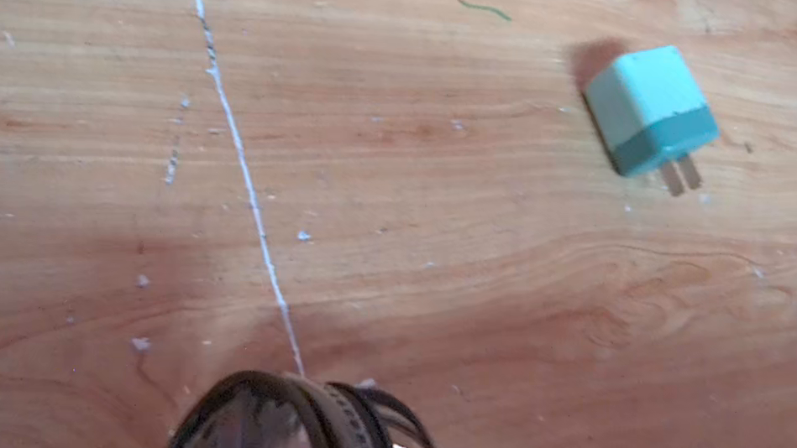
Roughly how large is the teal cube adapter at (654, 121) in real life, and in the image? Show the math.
Actual size ≈ 4.7 cm
Edges: (624, 54), (672, 160)
Apparent size = √((672 − 624)² + (160 − 54)²) = 116 px
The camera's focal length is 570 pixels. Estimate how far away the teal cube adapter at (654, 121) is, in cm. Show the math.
Distance from the camera = focal length × actual size / apparent size = 570 × 4.7 / 116 = 23.1 cm
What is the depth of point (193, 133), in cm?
19.2
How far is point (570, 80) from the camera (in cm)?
26.2
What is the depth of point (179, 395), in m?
0.169
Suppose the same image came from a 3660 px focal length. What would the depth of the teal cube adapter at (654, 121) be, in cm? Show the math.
Distance from the camera = focal length × actual size / apparent size = 3660 × 4.7 / 116 = 148.3 cm
